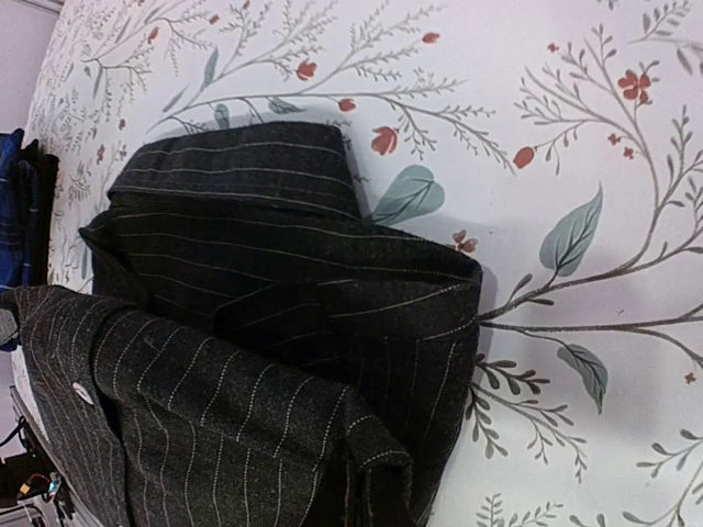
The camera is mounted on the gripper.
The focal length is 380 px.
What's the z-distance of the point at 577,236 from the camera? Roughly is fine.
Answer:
11 cm
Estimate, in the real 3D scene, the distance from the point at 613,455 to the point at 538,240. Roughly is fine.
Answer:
8 cm
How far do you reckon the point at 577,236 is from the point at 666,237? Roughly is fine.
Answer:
3 cm
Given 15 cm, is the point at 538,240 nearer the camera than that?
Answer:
Yes
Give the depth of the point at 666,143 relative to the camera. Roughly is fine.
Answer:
9 cm
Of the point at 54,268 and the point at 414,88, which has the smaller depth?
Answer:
The point at 414,88
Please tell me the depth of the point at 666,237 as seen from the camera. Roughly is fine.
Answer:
9 cm
